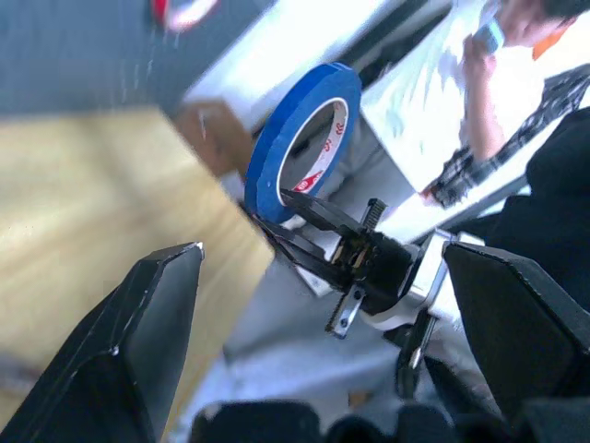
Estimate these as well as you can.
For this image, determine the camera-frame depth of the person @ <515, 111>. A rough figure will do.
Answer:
907 millimeters
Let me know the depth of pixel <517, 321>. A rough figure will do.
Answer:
74 millimeters
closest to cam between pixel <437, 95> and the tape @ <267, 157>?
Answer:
The tape @ <267, 157>
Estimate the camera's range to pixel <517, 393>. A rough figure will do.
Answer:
73 millimeters
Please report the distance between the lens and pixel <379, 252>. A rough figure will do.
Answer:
226 millimeters
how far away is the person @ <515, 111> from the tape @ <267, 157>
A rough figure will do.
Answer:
924 millimeters
